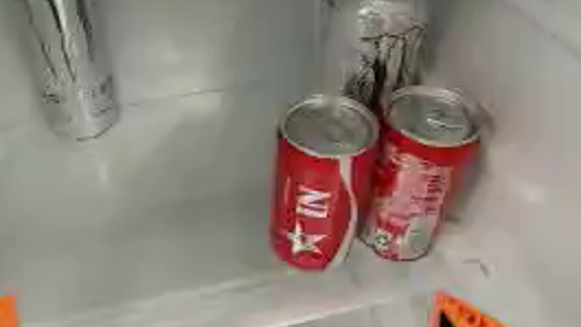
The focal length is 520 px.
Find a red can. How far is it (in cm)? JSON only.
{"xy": [327, 134], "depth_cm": 28.5}
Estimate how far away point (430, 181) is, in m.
0.296
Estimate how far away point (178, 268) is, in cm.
54.1
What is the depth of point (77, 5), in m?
0.360
